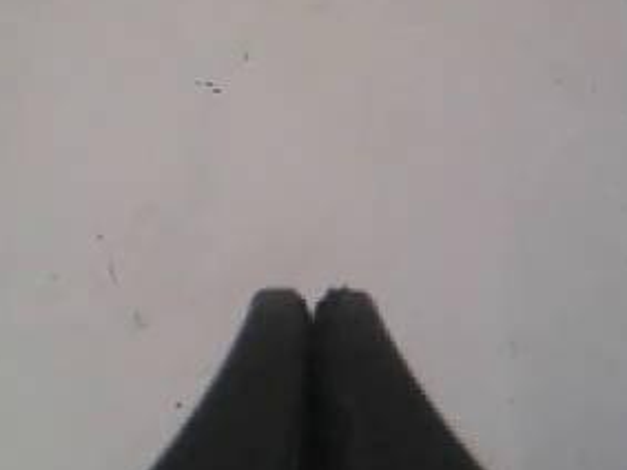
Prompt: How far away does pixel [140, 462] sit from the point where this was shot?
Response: Close to 26.0cm.

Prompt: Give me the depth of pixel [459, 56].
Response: Depth: 32.2cm.

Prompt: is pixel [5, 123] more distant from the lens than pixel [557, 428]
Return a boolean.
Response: true

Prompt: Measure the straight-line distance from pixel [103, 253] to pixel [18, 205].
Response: Roughly 3.1cm in a straight line.

